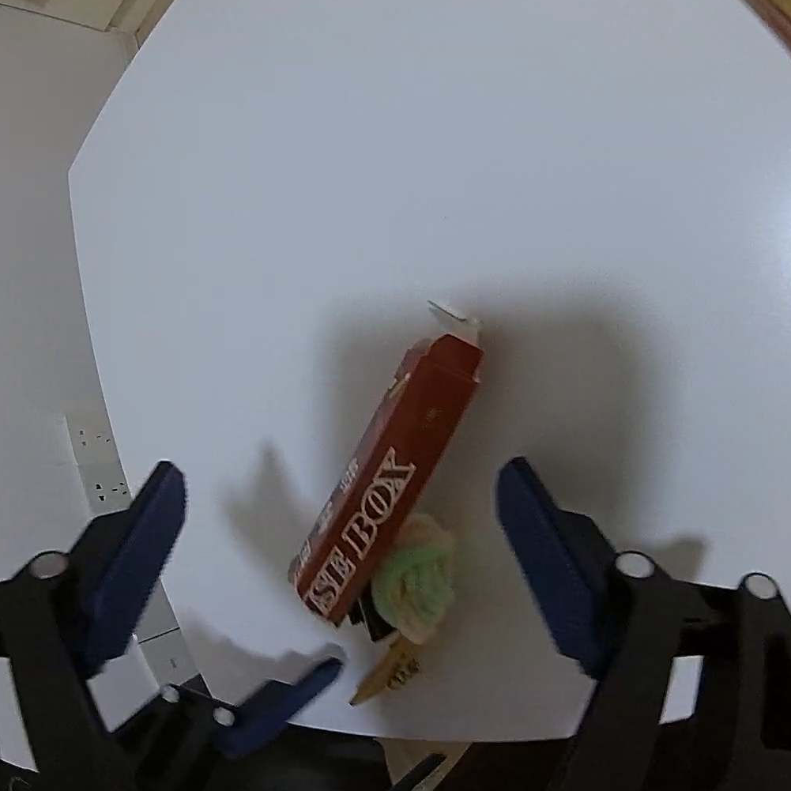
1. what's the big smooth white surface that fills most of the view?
it's a white tabletop.
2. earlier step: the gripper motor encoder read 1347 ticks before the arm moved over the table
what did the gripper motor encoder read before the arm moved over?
it read 1347 ticks.
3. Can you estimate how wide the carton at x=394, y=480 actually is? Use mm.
I'd put it at 19mm.
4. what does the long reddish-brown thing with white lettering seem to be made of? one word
cardboard
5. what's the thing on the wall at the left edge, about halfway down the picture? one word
socket
